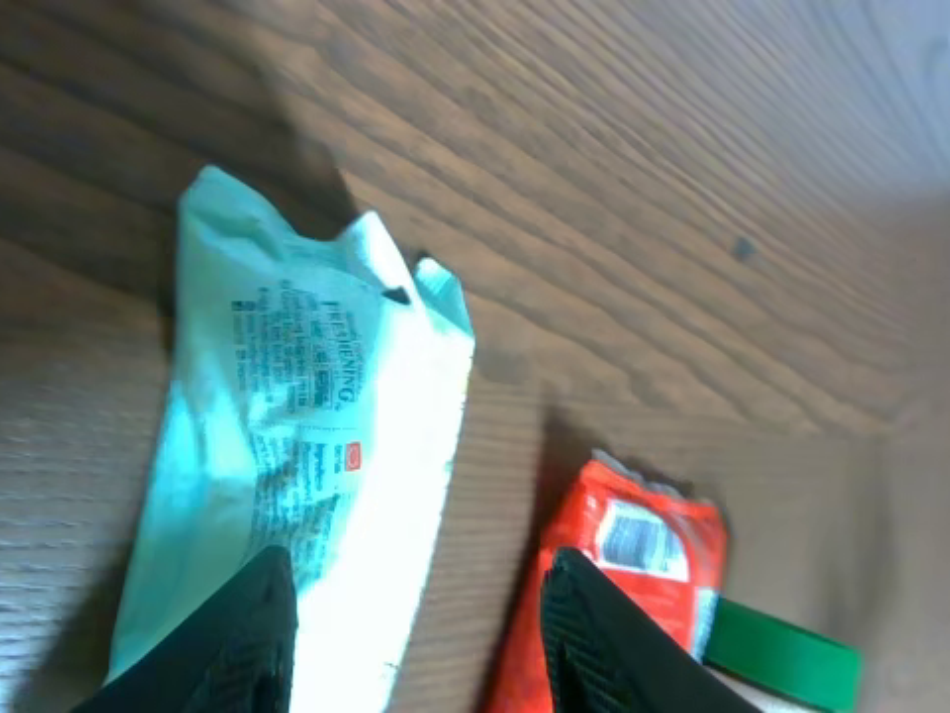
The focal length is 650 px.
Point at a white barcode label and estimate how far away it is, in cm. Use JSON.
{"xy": [640, 545], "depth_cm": 21.0}
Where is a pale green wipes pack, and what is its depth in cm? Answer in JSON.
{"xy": [323, 337], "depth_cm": 11.8}
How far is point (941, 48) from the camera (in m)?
0.446
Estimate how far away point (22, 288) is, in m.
0.117
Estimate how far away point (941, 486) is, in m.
0.570
